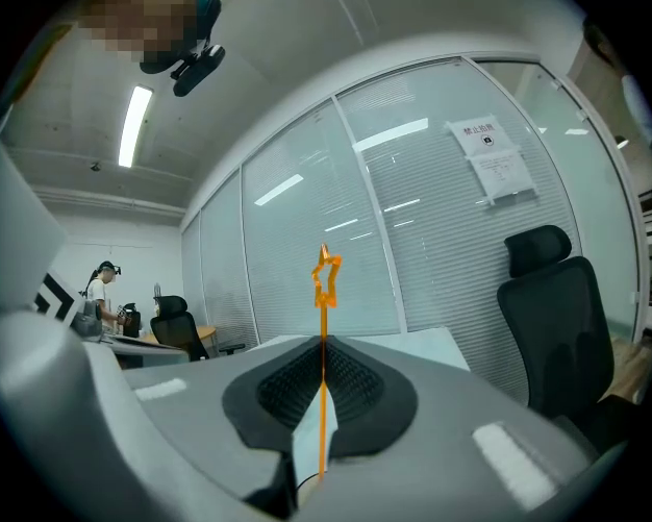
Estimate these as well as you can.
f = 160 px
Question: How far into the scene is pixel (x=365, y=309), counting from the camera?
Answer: It's 79.8 cm away.

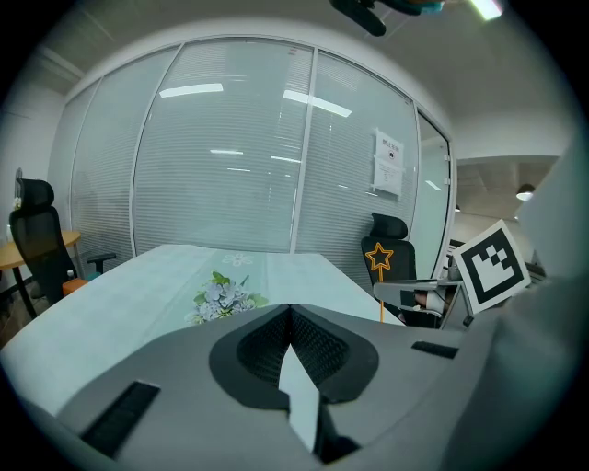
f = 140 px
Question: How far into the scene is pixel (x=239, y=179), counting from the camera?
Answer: It's 73.6 cm away.

